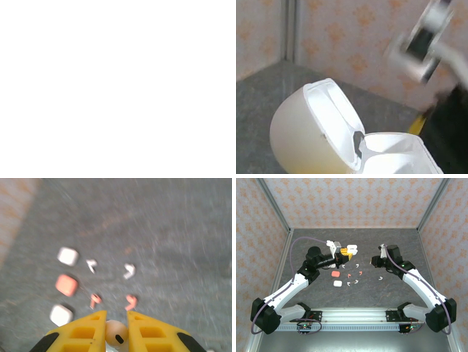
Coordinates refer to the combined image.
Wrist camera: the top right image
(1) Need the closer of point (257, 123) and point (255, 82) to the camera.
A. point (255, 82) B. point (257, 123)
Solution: B
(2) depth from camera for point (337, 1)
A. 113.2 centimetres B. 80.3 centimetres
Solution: B
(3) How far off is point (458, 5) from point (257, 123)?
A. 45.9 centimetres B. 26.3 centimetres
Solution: A
